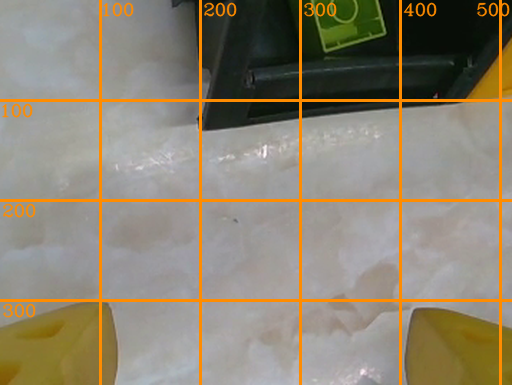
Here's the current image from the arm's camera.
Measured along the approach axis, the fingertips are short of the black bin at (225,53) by 3.9 inches.
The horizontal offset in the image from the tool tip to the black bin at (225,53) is 0.4 inches to the left.
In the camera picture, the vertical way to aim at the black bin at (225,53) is up.
